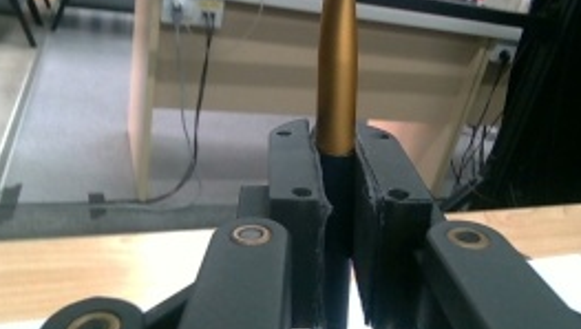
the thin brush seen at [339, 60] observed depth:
0.3 ft
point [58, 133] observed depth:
6.4 ft
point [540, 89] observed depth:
4.5 ft
